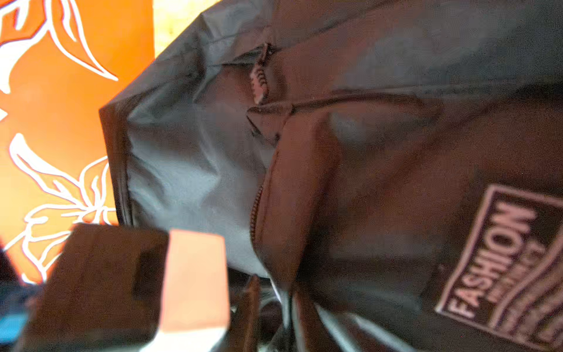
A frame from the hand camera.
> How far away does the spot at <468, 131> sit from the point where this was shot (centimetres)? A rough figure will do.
Roughly 7 cm.
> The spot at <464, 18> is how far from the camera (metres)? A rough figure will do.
It's about 0.07 m away.
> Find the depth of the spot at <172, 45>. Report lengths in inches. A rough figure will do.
7 in from the camera.
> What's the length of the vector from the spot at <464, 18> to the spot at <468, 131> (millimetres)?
I'd say 37 mm.
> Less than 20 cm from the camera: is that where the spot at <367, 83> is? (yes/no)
yes
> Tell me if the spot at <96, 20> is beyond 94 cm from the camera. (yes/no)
no
